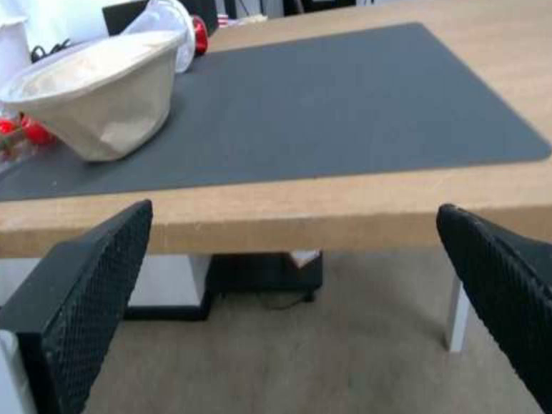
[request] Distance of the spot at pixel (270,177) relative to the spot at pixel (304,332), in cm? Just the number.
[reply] 91.7
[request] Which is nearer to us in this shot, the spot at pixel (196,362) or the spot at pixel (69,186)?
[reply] spot at pixel (69,186)
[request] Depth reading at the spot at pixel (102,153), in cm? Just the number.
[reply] 29.5
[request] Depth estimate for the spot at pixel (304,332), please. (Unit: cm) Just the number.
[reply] 110.1
